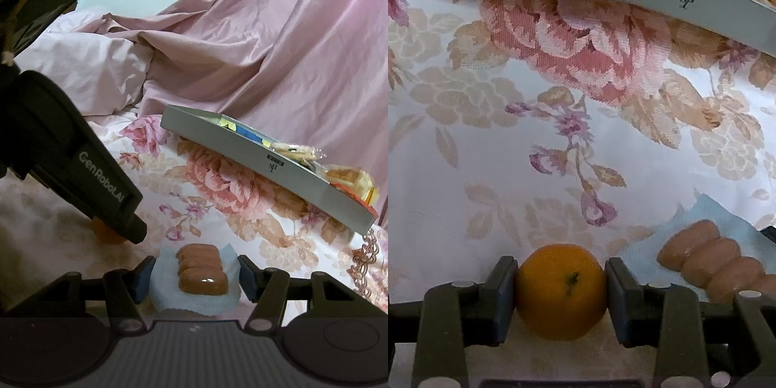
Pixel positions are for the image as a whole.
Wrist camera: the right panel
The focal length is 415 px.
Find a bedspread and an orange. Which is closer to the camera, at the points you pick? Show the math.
Bedspread: at (390, 131), depth ≈ 19.6 cm
Orange: at (561, 291), depth ≈ 12.9 cm
Compare the depths: 12.9 < 19.6
Closer: orange
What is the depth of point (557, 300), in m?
0.128
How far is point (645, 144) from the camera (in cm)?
26.1
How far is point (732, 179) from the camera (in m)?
0.269
